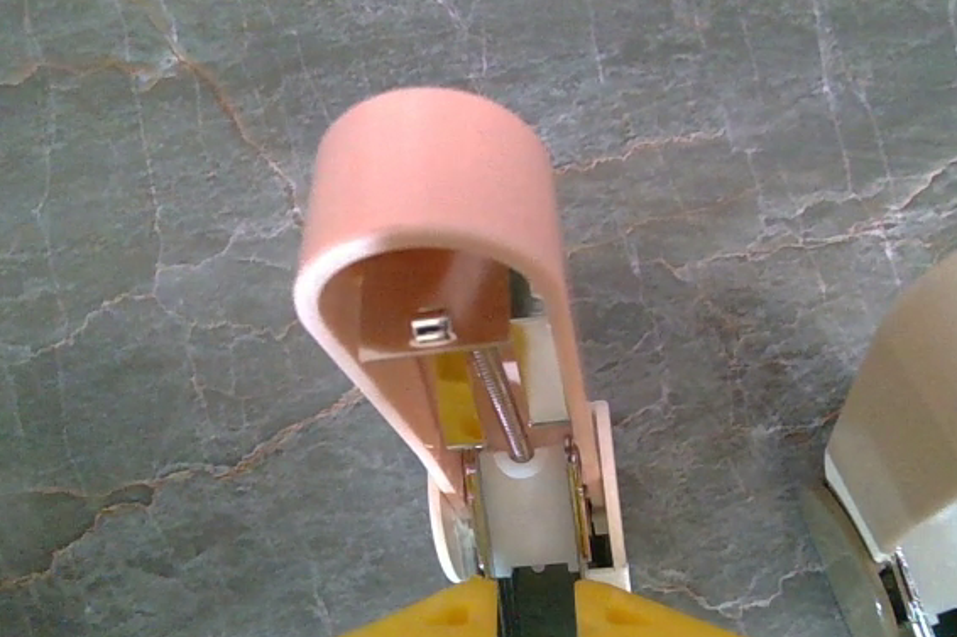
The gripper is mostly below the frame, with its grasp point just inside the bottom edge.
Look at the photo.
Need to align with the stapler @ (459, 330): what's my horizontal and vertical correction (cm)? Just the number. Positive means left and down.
0.8, -4.8
